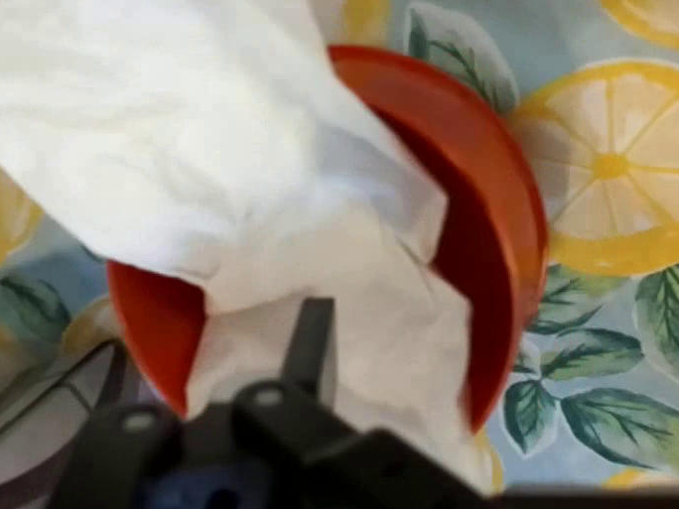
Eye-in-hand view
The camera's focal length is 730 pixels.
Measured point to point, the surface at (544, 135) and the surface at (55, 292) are 207 mm apart.
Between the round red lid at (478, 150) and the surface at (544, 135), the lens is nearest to the round red lid at (478, 150).
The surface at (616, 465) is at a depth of 269 mm.
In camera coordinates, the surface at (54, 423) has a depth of 270 mm.
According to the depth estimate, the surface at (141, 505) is 94 mm from the camera.
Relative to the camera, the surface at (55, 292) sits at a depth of 310 mm.
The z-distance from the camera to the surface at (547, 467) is 278 mm.
